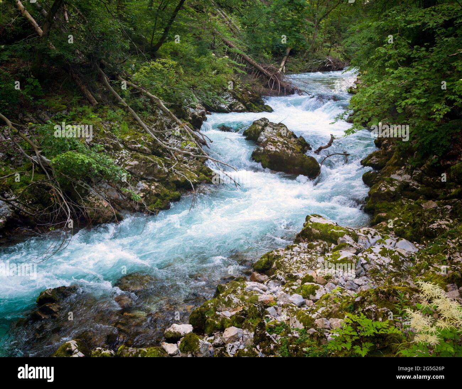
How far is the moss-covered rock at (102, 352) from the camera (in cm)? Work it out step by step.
Endpoints: (90, 353), (114, 353)
Physical span ≈ 37.0 cm
Apparent span = 114 − 90 = 24 px
Focal length ≈ 290 px
Distance = focal length × physical span / apparent span = 290 × 37.0 / 24 = 447.1 cm
